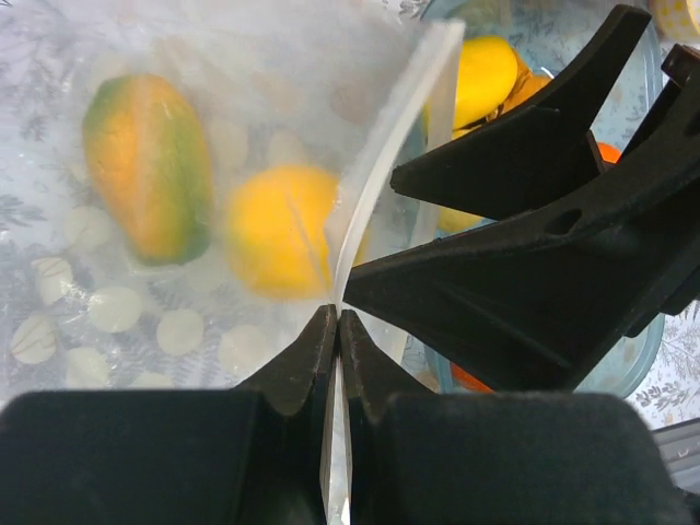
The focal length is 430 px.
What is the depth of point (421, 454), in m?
0.031
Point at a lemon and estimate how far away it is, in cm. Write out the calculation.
Location: (487, 76)
Opposite edges: (483, 117), (491, 37)
Span in pixels = √((491 − 483)² + (117 − 37)²) = 80 px
Actual span ≈ 6.4 cm
Distance from the camera = focal length × actual span ÷ span in pixels = 430 × 6.4 ÷ 80 = 34.4 cm
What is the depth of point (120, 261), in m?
0.294
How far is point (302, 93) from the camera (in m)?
0.327
